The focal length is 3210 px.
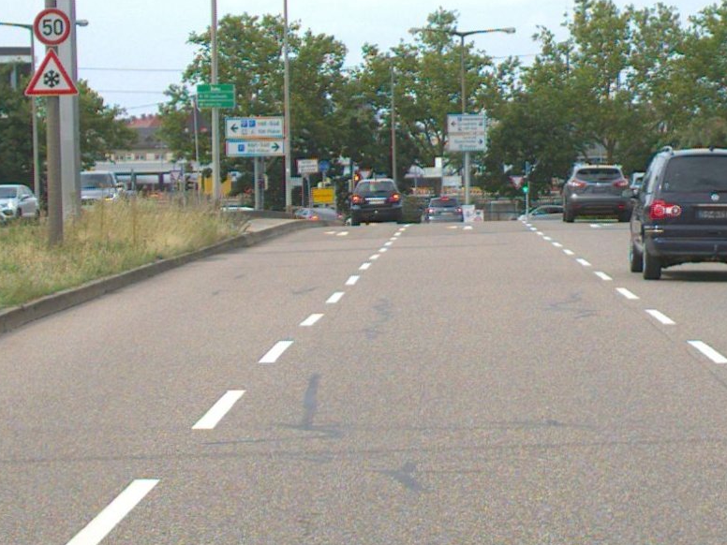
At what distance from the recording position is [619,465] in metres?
16.1

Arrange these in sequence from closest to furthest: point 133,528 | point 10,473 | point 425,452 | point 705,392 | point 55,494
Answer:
1. point 133,528
2. point 55,494
3. point 10,473
4. point 425,452
5. point 705,392

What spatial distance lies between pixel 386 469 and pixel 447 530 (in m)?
2.72

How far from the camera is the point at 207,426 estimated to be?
1848cm

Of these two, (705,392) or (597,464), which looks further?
(705,392)

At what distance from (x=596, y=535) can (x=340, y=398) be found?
7.53m

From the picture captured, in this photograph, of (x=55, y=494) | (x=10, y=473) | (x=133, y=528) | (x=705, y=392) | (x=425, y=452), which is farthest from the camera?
(x=705, y=392)

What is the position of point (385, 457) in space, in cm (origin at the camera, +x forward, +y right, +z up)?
(1657, 11, -95)

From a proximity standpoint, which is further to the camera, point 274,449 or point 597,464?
point 274,449

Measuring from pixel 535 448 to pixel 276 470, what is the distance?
1.82m

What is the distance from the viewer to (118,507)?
14195 millimetres

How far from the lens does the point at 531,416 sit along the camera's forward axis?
1923 centimetres

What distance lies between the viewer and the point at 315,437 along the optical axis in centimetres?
1790

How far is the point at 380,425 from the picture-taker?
1856 centimetres

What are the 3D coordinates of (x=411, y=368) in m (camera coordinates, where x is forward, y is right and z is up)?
(23.56, 0.36, -0.70)

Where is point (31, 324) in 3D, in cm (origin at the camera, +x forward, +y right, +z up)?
(2931, -302, -47)

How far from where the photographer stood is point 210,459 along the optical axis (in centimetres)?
1645

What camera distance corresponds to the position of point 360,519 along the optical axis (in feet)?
44.9

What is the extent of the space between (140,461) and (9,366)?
26.1ft

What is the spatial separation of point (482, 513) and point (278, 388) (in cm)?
772

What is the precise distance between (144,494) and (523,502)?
69.4 inches

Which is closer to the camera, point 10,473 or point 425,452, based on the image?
point 10,473

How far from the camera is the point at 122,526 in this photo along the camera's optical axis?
13313 mm
